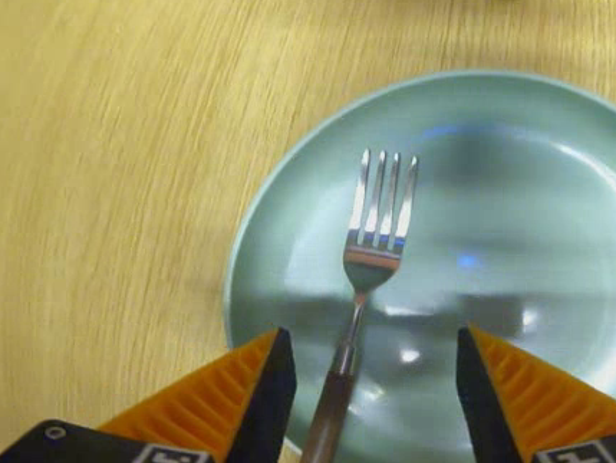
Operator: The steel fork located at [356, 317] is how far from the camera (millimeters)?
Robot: 203
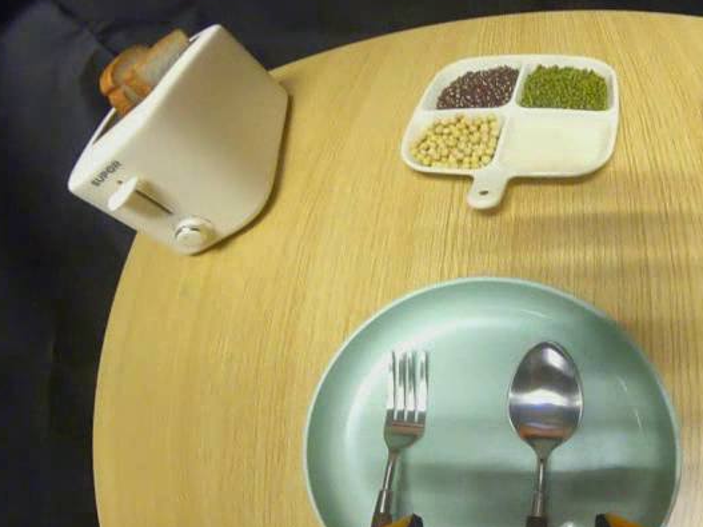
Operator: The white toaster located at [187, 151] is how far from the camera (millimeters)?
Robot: 307
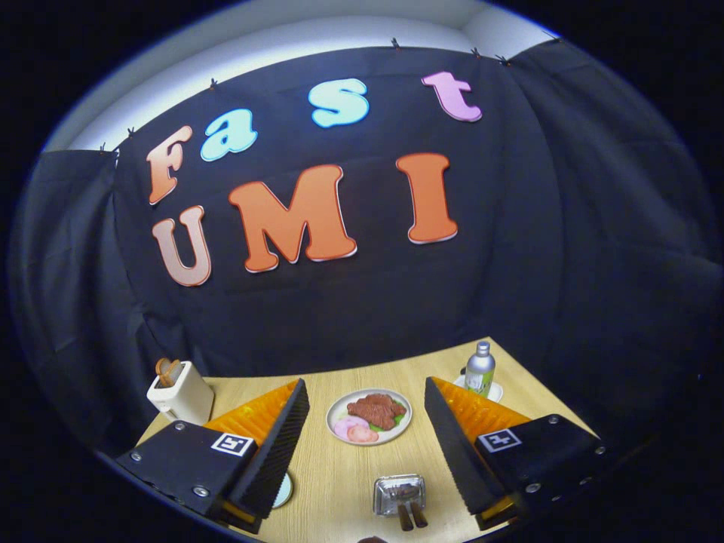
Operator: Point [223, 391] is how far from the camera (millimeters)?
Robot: 642
